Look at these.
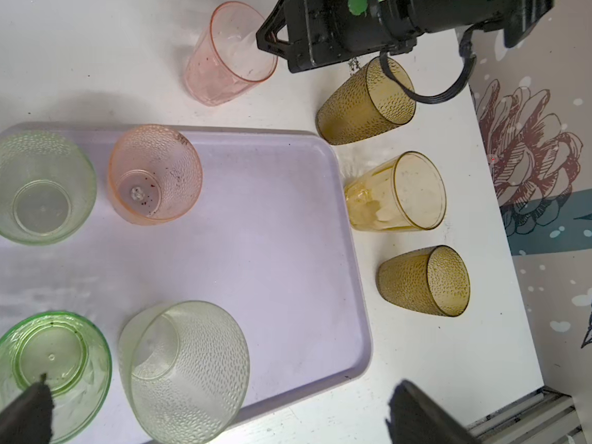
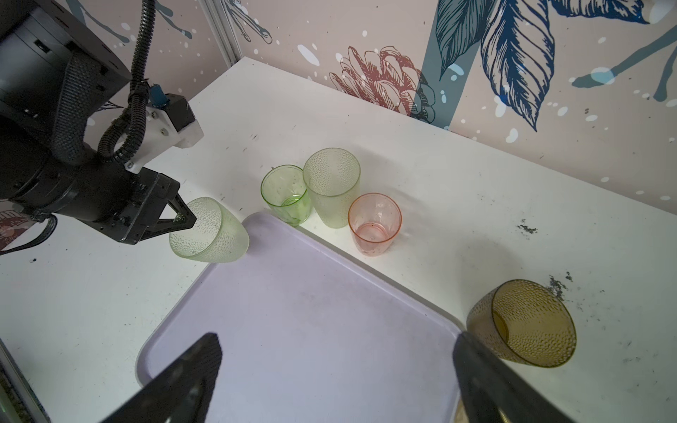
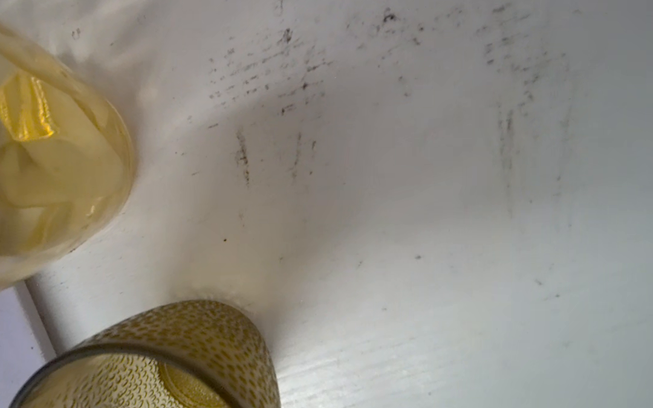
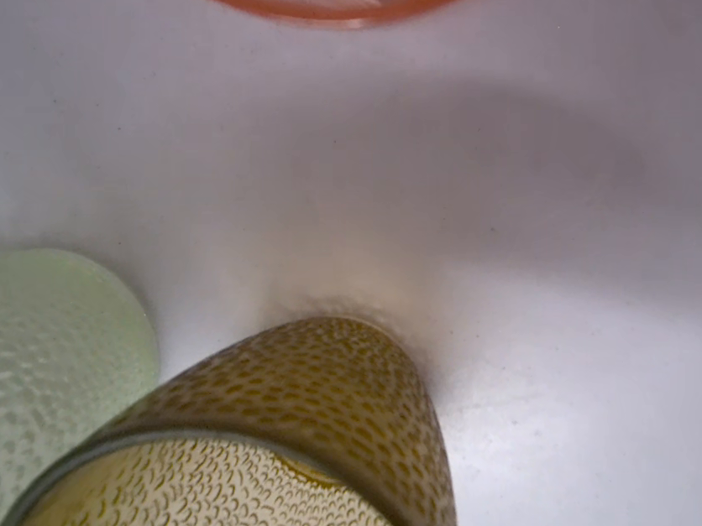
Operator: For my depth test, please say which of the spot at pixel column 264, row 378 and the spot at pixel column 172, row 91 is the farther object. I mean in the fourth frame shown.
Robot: The spot at pixel column 172, row 91, I'd say.
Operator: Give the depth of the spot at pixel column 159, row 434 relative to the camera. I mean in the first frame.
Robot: Somewhere near 19.7 cm.
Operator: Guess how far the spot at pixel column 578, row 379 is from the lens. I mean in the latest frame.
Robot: I'd estimate 14.5 cm.
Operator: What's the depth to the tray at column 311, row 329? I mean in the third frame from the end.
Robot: Estimated at 33.4 cm.
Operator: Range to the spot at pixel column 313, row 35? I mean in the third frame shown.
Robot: Depth: 15.7 cm.
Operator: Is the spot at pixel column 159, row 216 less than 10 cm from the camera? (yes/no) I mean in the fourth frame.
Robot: no
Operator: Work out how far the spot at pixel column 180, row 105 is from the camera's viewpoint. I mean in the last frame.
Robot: It's about 15.0 cm away.
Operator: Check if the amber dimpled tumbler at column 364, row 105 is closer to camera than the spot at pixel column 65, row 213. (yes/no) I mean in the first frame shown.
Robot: no
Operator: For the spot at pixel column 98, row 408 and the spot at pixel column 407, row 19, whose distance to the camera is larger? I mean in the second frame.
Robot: Probably the spot at pixel column 407, row 19.
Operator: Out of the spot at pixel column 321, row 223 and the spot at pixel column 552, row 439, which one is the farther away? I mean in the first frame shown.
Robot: The spot at pixel column 552, row 439 sits farther back.
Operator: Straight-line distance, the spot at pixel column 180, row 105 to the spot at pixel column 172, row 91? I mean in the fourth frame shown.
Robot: I get 0.4 cm.
